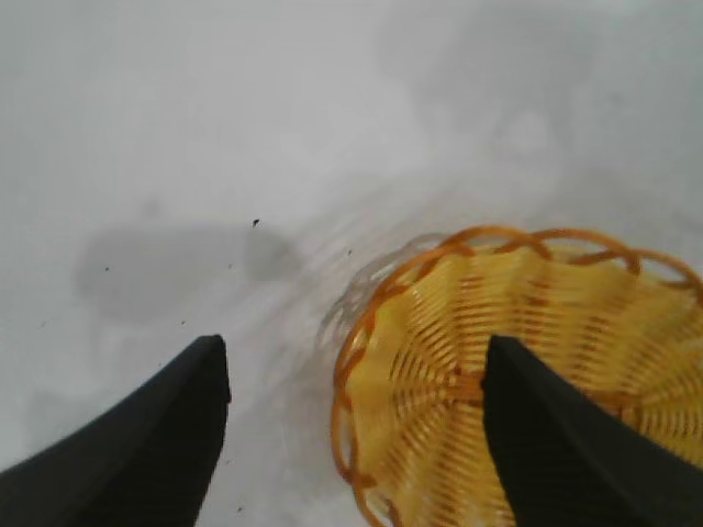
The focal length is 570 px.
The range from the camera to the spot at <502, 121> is 256 mm.
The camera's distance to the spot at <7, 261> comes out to 225 mm.
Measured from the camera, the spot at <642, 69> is 256 mm away.
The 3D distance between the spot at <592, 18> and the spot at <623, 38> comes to 17 mm.
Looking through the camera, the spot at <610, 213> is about 256 mm away.
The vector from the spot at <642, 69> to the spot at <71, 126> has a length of 249 mm.
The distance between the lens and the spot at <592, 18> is 259 mm.
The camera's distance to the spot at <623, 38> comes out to 257 mm.
